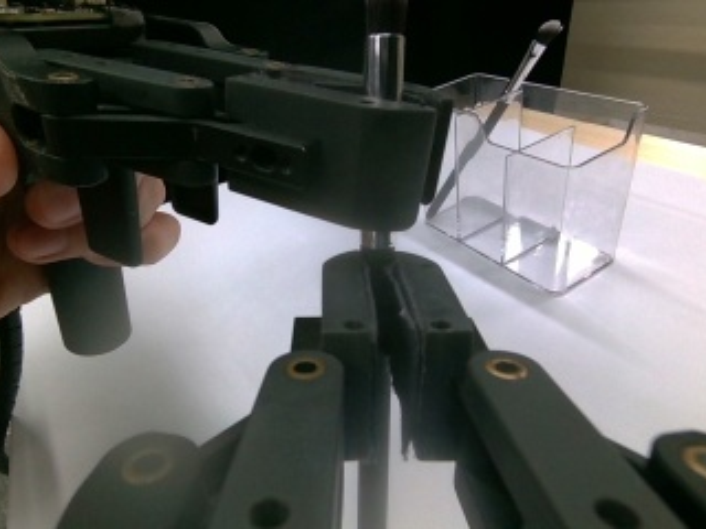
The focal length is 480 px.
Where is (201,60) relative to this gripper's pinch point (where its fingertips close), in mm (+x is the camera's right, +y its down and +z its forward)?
(-45, -61, 13)

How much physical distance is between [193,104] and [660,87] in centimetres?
162.6

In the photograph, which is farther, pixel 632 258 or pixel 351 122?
pixel 632 258

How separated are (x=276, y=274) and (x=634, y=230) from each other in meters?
0.251

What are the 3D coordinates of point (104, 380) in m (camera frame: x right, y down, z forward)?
(-0.154, 0.072, 0.290)

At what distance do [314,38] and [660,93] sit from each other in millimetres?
1092

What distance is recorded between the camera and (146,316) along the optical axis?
33.7 cm

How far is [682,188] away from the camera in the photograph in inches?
14.41

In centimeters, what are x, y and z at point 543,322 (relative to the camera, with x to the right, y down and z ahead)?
(10.8, 3.3, 27.6)

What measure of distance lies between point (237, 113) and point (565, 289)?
0.839ft

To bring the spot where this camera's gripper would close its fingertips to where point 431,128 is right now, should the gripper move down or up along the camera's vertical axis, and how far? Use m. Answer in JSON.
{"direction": "up", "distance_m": 0.031}

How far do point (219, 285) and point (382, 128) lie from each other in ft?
0.964

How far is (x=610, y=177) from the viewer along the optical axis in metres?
0.263

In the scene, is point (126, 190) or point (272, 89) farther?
point (126, 190)

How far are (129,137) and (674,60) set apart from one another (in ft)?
5.286

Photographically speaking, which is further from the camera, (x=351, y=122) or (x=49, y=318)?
(x=49, y=318)

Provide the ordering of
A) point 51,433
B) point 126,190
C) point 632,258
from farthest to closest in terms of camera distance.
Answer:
point 632,258 → point 51,433 → point 126,190

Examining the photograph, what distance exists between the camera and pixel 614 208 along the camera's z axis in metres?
0.280

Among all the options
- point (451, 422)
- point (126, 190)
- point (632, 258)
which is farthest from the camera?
point (632, 258)

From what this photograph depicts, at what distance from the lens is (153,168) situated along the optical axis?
0.101 m

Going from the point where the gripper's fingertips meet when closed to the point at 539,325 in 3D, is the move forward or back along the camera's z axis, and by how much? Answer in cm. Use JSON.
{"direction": "forward", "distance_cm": 16.2}

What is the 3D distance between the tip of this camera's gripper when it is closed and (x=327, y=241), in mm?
272

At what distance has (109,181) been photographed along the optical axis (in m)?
0.110

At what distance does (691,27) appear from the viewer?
4.116 ft

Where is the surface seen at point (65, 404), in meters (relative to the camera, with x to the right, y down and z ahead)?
(-0.171, 0.083, 0.277)

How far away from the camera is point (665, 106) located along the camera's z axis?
1.381 meters

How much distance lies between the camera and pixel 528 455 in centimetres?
5.2
